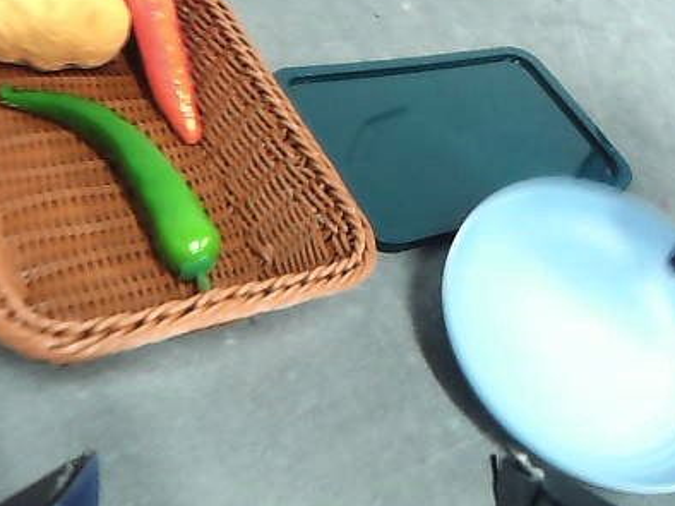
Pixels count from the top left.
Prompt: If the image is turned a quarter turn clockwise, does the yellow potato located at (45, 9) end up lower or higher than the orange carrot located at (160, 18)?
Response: higher

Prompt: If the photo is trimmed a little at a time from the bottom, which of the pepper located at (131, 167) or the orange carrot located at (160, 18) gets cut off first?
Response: the pepper

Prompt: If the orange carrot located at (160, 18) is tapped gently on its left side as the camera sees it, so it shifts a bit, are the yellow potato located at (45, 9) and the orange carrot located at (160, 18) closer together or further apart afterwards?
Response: further apart

